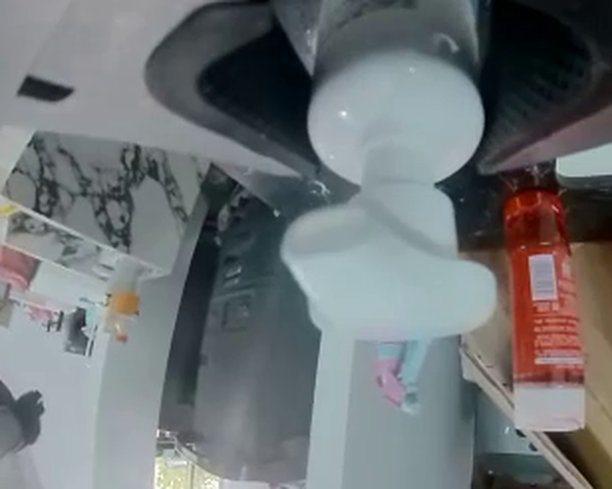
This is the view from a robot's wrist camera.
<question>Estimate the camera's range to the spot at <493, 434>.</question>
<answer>90.6 centimeters</answer>
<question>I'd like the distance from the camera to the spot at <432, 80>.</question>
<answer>7.1 centimeters</answer>
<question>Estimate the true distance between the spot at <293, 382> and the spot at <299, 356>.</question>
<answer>7.7 centimeters</answer>
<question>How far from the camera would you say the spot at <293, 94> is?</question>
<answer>9.1 centimeters</answer>
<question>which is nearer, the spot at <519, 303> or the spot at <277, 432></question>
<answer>The spot at <519, 303></answer>
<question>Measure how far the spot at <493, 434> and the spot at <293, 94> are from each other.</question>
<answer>138.9 centimeters</answer>
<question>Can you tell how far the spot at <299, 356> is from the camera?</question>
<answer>84.4 centimeters</answer>
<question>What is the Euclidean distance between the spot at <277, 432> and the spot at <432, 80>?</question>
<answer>88.7 centimeters</answer>
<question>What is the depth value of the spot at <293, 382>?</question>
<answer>81.2 centimeters</answer>
